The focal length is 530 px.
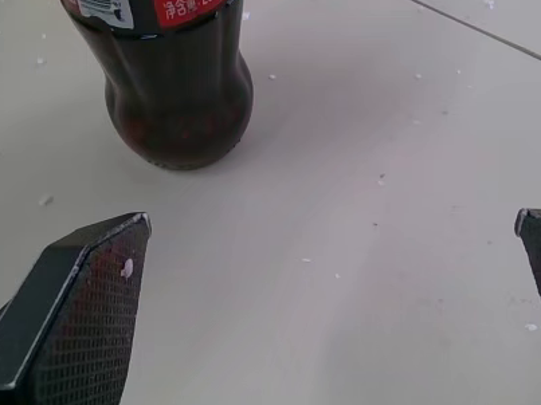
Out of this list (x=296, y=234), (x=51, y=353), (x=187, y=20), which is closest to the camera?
(x=51, y=353)

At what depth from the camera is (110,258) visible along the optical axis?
0.268 feet

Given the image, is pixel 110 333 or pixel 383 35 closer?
pixel 110 333

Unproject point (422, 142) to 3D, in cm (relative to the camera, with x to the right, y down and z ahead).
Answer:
(6.5, -2.6, 23.0)

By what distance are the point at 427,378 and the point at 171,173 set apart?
125mm

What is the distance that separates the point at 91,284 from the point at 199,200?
141mm

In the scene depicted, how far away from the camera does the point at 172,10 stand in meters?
0.145

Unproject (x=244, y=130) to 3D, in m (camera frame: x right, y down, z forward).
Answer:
(-0.011, -0.031, 0.230)

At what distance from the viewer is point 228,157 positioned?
0.735 ft

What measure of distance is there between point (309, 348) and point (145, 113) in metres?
0.101

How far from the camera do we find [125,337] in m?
0.085

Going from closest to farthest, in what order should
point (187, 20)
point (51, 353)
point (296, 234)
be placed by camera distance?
point (51, 353) < point (187, 20) < point (296, 234)

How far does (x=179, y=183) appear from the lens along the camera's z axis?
0.713 ft

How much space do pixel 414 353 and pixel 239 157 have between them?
0.103 metres

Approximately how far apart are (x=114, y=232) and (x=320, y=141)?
6.05 inches

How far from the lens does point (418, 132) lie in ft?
0.765

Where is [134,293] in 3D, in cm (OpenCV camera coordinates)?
(-2.3, 1.6, 9.1)

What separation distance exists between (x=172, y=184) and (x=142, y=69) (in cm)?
6.3

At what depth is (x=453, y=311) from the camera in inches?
7.37

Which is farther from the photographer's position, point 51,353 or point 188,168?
point 188,168

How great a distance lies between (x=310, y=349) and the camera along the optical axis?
0.182 metres

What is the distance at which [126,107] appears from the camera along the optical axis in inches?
7.48

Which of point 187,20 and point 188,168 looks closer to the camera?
point 187,20
